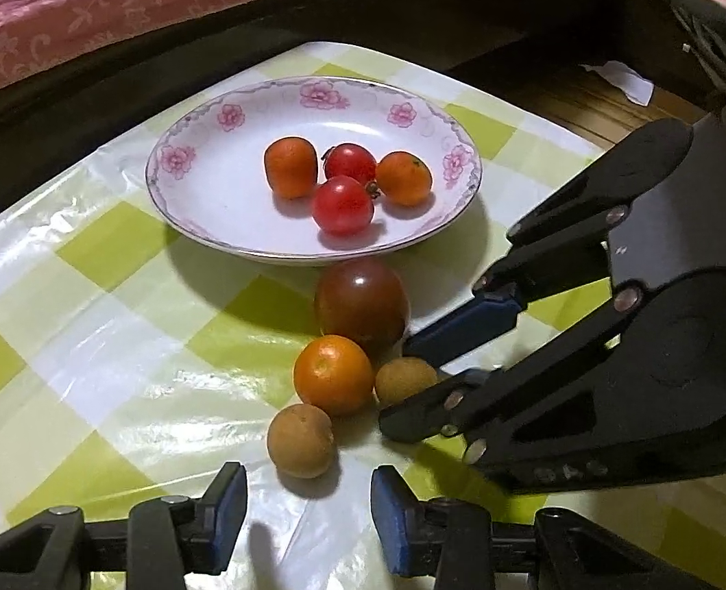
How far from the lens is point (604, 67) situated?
121.2cm

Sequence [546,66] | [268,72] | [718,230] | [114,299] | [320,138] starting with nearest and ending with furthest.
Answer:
1. [718,230]
2. [114,299]
3. [320,138]
4. [268,72]
5. [546,66]

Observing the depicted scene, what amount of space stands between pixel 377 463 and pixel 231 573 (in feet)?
0.225

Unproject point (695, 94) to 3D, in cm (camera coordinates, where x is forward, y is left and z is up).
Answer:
(114.7, -95.4, 59.4)

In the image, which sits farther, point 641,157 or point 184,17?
point 184,17

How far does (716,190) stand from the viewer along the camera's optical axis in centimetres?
10.5

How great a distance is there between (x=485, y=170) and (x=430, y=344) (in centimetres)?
16.7

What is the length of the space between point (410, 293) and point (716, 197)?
0.160 meters

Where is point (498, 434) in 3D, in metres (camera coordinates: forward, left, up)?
(0.124, -0.035, -0.035)

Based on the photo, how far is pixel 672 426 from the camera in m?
0.081

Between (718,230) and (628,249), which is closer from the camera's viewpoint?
(718,230)

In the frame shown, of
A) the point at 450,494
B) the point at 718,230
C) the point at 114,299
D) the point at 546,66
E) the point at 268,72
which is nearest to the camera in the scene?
the point at 718,230

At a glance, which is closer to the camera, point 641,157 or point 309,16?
point 641,157

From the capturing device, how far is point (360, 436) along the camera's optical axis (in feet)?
0.637

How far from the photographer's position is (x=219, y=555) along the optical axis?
9.6cm

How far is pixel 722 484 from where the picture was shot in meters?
0.181

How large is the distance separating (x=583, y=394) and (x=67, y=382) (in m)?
0.204

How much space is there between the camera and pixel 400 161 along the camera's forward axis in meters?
0.261

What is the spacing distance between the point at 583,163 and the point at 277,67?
0.825ft

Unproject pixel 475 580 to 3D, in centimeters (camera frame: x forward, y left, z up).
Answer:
(6.7, -1.8, -4.2)

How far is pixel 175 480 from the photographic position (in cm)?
17.4

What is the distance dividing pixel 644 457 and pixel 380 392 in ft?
0.380

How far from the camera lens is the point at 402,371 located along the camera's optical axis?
19.1 cm
